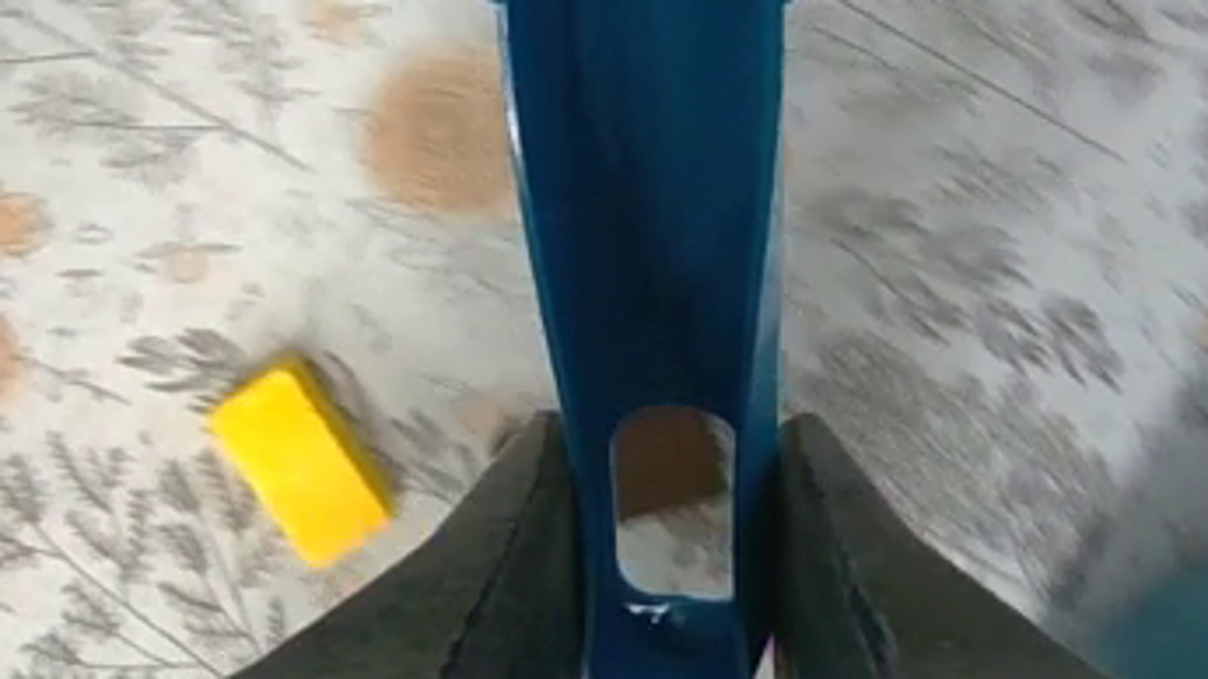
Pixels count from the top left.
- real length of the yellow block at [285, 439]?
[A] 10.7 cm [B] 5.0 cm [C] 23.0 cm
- [B] 5.0 cm
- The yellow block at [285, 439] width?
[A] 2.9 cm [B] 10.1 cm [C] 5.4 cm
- [A] 2.9 cm
